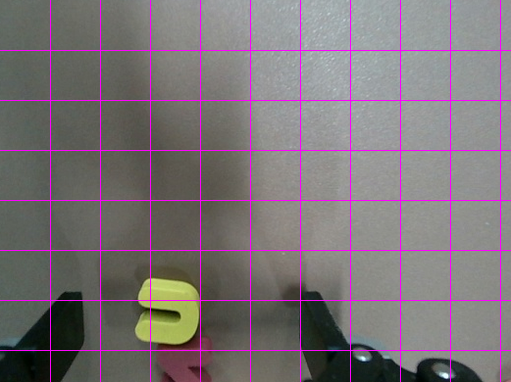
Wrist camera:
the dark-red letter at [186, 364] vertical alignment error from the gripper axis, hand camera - Down: 2 cm.
